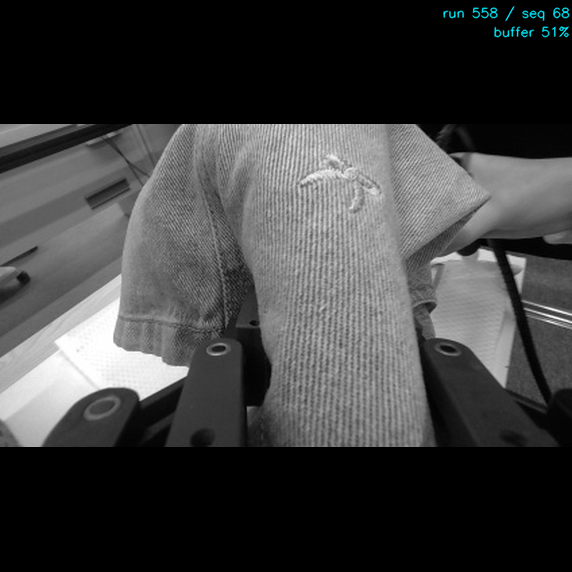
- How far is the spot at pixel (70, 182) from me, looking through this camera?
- 119.6cm.
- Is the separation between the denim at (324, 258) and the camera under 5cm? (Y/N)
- N.
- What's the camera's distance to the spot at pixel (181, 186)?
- 10.1cm.
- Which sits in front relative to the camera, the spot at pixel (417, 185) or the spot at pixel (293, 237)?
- The spot at pixel (293, 237).
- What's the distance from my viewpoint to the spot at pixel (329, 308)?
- 6.5cm.
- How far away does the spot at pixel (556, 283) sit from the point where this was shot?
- 118.6cm.
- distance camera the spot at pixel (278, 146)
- 7.8cm.
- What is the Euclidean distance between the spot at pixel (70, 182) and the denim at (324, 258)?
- 150.1cm.
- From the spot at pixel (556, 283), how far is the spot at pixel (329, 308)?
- 156.5cm.
